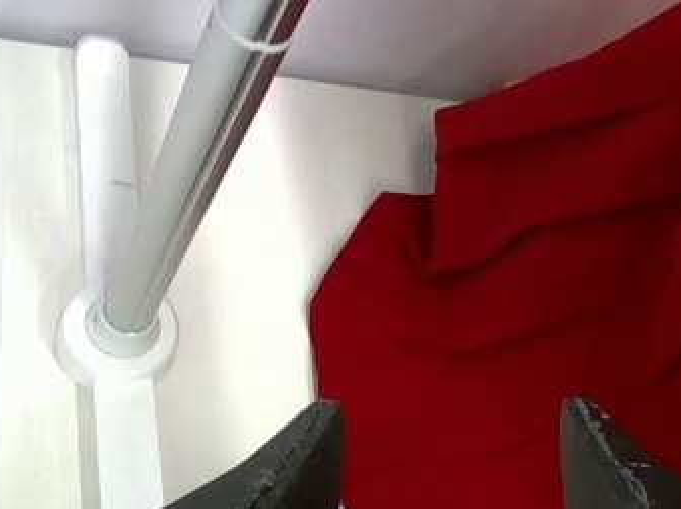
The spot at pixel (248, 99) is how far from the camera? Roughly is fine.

254 millimeters

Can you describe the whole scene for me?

A piece of dark red fabric lies partly folded on a white surface, filling much of the right side. On the left, a pale grey pole rises from a round white fitting attached to a white bar. Two black gripper fingers reach in from the bottom edge.

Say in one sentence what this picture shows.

It shows a robot gripper's black fingers near a dark red cloth on a white surface, with a pale pole standing to the left.

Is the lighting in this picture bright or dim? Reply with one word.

Bright

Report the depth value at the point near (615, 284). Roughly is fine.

428 millimeters

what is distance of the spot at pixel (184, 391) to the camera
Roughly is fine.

439 millimeters

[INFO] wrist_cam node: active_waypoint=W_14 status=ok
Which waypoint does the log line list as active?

Waypoint W_14

